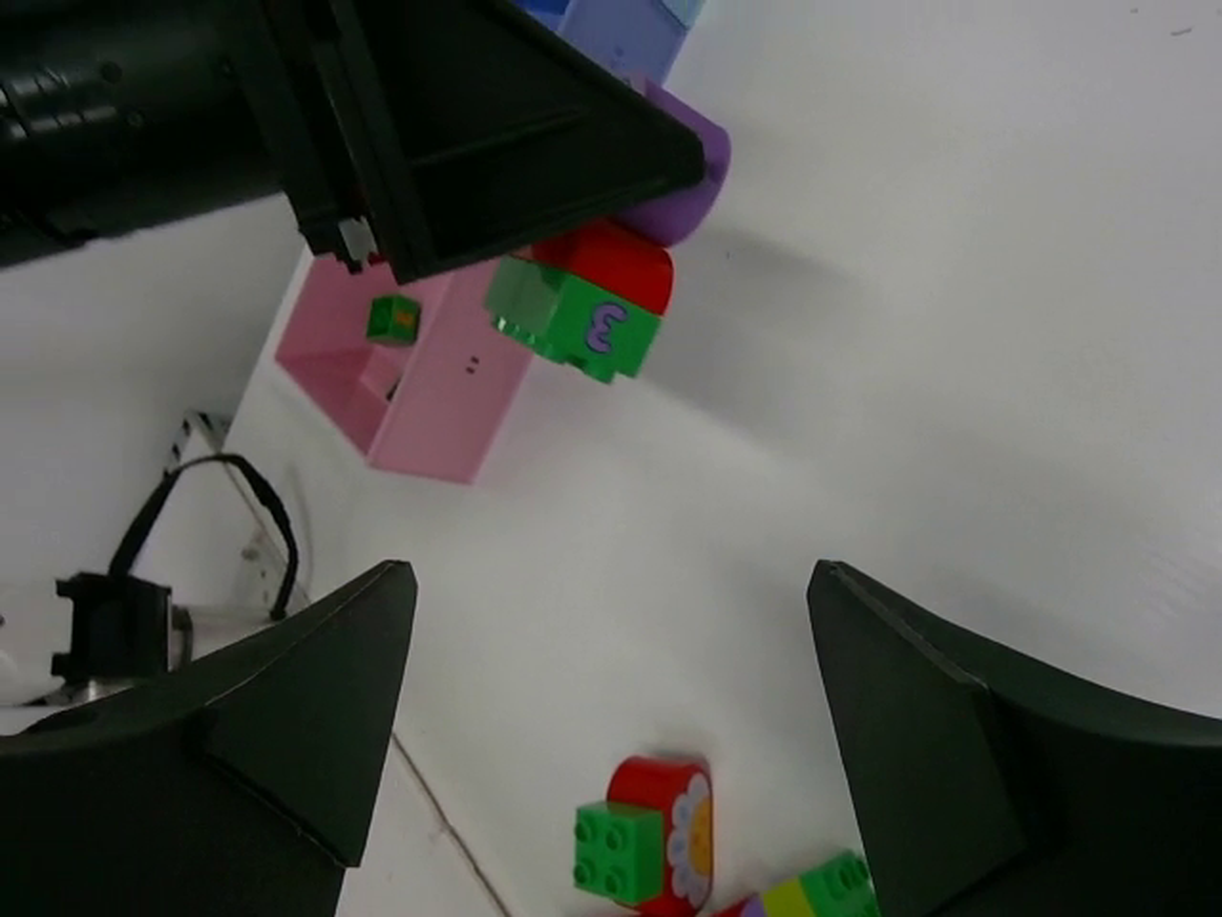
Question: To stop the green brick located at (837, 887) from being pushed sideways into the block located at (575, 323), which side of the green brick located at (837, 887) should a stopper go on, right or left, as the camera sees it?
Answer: left

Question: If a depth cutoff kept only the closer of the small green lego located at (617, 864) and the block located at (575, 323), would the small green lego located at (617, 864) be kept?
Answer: no

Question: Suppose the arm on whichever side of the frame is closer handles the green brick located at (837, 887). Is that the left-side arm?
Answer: no

